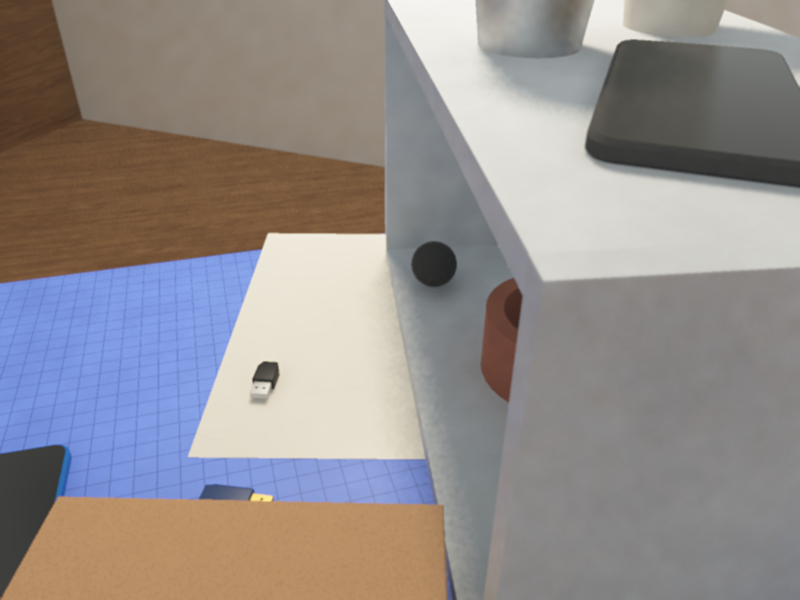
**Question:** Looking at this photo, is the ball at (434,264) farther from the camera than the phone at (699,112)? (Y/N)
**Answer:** Y

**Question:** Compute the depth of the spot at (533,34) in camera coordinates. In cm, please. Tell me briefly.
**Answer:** 33.2 cm or so.

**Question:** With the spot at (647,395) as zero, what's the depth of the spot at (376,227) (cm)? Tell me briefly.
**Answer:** 234.8 cm more distance.

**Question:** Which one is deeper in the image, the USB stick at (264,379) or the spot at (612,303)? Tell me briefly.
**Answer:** The USB stick at (264,379) sits farther back.

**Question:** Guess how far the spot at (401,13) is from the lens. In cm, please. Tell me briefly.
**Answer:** About 43.5 cm from the camera.

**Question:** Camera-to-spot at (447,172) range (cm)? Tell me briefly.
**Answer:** About 56.9 cm from the camera.

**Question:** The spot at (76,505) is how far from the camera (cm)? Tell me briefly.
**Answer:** I'd say 30.0 cm.

